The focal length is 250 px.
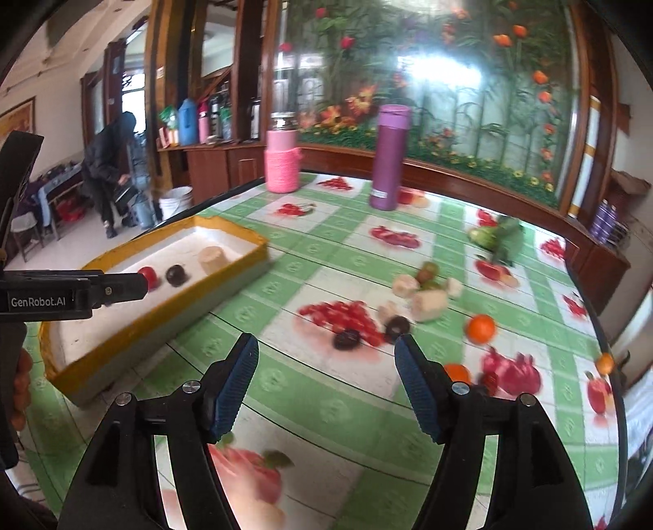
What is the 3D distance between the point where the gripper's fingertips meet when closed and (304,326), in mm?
117

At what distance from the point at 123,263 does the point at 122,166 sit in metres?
3.329

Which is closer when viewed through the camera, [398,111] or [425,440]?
[425,440]

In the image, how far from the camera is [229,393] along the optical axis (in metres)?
0.077

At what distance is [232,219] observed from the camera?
42.9 cm

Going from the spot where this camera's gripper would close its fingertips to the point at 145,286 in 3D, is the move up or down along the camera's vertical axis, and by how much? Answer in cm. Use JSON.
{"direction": "up", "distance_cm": 2.6}

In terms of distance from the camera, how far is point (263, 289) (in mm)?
283

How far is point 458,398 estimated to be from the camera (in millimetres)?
66

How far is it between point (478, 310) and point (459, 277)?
0.067 m

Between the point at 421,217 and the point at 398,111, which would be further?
the point at 421,217

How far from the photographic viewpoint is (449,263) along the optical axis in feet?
1.163

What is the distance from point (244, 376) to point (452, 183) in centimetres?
127.4

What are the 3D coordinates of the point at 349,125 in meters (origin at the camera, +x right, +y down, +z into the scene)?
(0.136, -0.799, 1.194)

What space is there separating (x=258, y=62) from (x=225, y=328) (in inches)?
70.88

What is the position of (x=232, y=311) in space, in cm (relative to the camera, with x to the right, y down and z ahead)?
(-9.7, 4.2, 25.1)

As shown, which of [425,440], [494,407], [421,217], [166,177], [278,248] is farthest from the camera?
[166,177]

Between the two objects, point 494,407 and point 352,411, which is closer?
point 494,407

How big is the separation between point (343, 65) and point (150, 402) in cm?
151.9

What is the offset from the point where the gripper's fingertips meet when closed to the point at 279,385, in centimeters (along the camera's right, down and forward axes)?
(-3.8, 5.7, 6.0)

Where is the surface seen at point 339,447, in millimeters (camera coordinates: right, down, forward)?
(11, 126, 149)

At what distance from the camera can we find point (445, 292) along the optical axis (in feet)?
0.804

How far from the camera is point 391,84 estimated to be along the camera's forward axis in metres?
0.991

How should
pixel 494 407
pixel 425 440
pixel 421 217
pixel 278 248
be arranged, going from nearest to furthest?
1. pixel 494 407
2. pixel 425 440
3. pixel 278 248
4. pixel 421 217

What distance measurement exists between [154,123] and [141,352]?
90.56 inches

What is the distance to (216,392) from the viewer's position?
7.1 centimetres

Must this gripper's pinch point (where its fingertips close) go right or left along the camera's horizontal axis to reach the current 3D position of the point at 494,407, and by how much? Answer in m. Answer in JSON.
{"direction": "right", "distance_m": 0.058}

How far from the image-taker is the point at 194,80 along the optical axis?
1466mm
